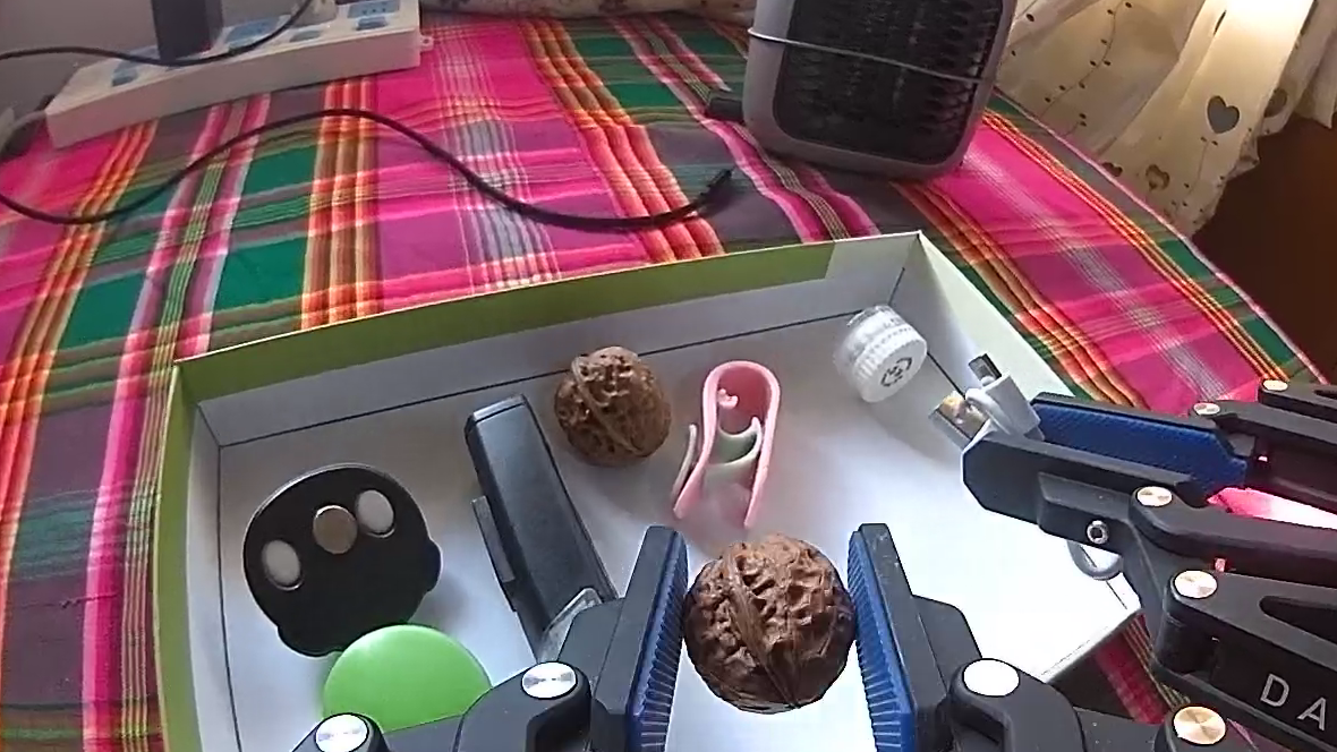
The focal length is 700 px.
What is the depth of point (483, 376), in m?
0.189
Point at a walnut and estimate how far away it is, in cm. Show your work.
Pixel: (610, 402)
Edge pixels: (585, 354), (637, 459)
Apparent size = sqrt((637 - 585)^2 + (459 - 354)^2) = 117 px
Actual size: about 3.0 cm
Distance from the camera = focal length * actual size / apparent size = 700 * 3.0 / 117 = 17.9 cm
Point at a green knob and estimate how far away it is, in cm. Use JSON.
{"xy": [402, 674], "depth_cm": 10.4}
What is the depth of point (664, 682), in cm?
8.9
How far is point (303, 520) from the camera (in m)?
0.126
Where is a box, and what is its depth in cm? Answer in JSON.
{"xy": [383, 392], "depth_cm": 17.4}
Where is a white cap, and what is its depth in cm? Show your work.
Pixel: (880, 351)
Edge pixels: (847, 382), (907, 323)
Apparent size = sqrt((907 - 847)^2 + (382 - 323)^2) = 84 px
Actual size: about 2.6 cm
Distance from the camera = focal length * actual size / apparent size = 700 * 2.6 / 84 = 21.7 cm
